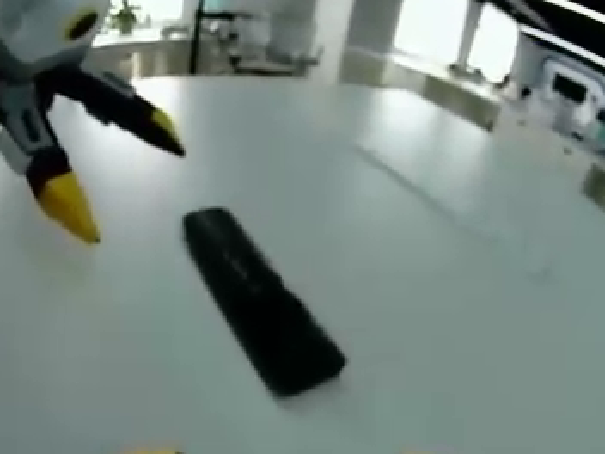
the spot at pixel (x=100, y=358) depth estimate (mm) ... 154
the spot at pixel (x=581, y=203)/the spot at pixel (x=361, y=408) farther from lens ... spot at pixel (x=581, y=203)
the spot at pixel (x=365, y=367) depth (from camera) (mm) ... 183
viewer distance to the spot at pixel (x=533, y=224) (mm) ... 410
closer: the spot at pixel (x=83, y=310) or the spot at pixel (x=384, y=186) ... spot at pixel (x=83, y=310)
